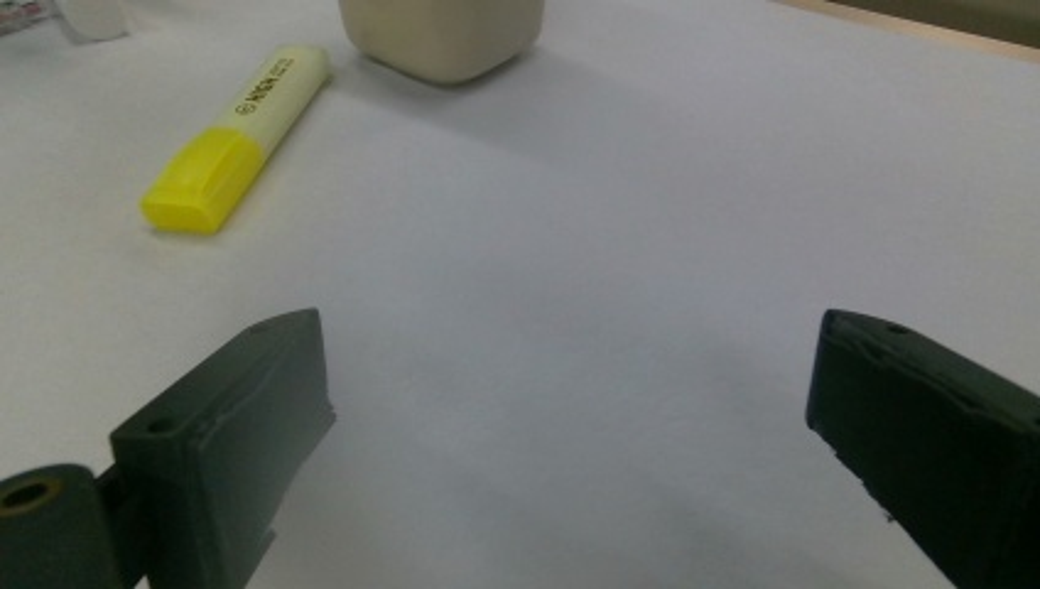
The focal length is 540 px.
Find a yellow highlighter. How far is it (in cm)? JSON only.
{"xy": [192, 197], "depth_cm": 16.7}
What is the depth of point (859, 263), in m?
0.180
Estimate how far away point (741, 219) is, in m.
0.192
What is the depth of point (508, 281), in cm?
16.7
